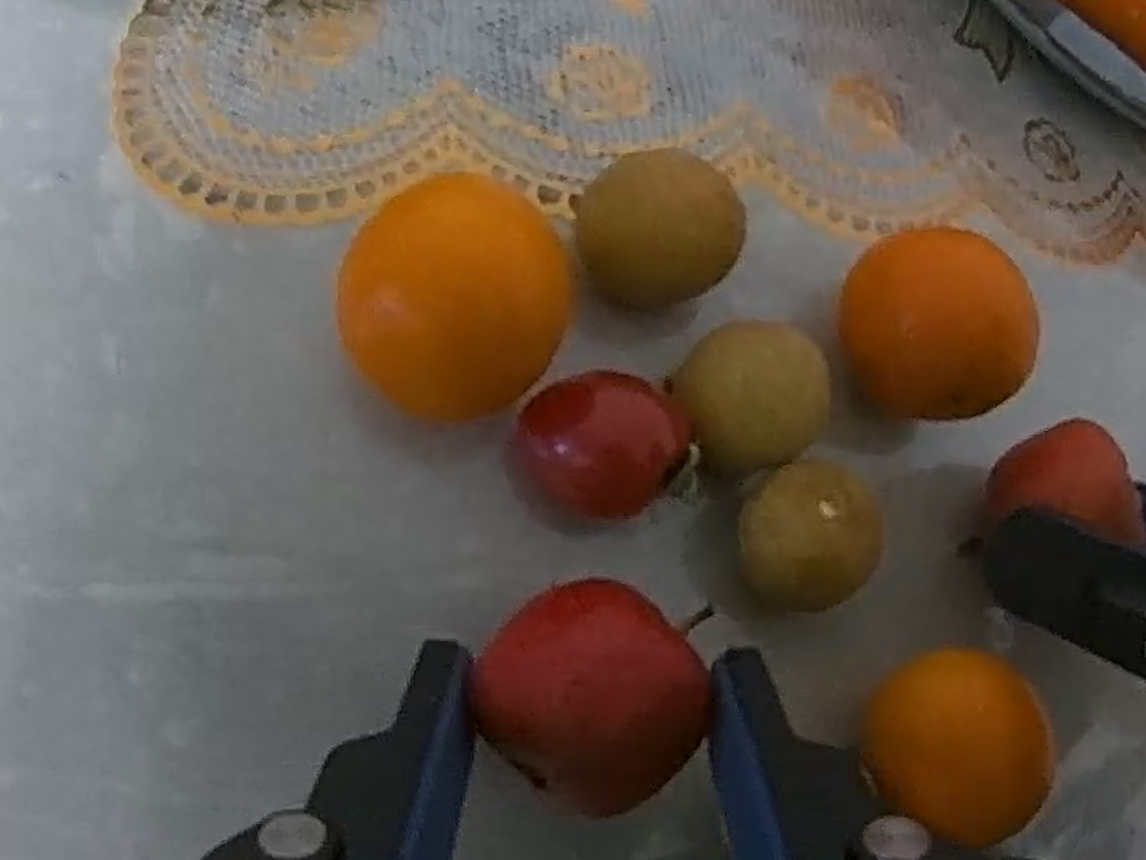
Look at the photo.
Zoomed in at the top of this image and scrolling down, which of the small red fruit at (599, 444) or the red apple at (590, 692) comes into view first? the small red fruit
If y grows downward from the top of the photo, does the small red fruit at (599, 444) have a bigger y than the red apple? no
